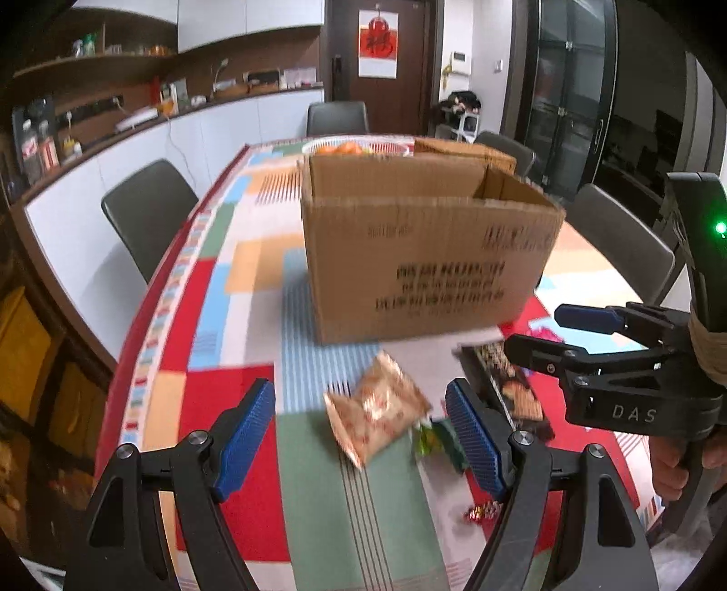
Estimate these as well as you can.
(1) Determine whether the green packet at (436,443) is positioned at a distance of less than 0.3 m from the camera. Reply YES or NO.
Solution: YES
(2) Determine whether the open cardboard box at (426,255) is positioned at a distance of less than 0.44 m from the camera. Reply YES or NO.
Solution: YES
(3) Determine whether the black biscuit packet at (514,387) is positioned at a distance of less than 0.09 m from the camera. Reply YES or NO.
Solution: NO
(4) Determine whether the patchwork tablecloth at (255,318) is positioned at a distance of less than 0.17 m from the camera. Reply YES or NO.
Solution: NO
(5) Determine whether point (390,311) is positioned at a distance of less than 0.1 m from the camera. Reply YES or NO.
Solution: NO
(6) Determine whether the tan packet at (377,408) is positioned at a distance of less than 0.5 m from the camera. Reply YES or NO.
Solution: YES
